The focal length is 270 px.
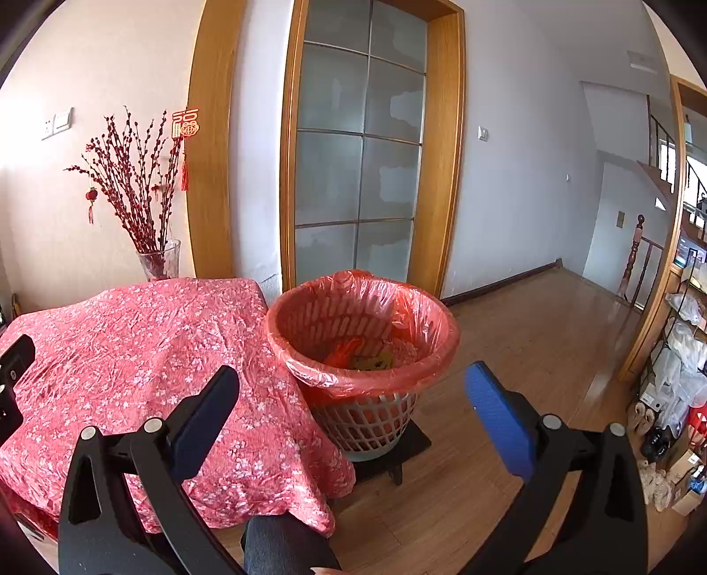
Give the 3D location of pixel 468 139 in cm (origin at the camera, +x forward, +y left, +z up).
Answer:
(134.6, -68.6, 87.8)

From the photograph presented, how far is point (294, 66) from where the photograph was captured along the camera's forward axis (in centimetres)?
76.0

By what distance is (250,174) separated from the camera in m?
0.90

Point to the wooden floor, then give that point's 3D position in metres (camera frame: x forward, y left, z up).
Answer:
(530, 336), at (1.571, -1.220, -0.332)

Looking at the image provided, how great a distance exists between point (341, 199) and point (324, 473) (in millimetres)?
1389

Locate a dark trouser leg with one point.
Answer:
[283,548]

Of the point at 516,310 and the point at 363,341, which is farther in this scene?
the point at 516,310

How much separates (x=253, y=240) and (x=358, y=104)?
0.94 meters

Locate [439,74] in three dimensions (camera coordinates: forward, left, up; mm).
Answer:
(1215, -520, 1289)

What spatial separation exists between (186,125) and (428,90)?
152.2 cm

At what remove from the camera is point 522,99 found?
4.721 ft

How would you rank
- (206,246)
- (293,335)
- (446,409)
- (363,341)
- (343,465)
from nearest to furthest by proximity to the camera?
(343,465) < (293,335) < (363,341) < (206,246) < (446,409)

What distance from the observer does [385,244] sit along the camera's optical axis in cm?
173.7

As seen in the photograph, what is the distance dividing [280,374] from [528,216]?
2.51 meters

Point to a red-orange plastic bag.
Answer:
(362,349)

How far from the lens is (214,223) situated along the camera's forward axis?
0.89 meters

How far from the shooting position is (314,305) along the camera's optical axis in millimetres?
491

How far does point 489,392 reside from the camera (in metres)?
0.09

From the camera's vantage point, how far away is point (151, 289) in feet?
1.38

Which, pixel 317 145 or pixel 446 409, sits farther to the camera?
pixel 317 145
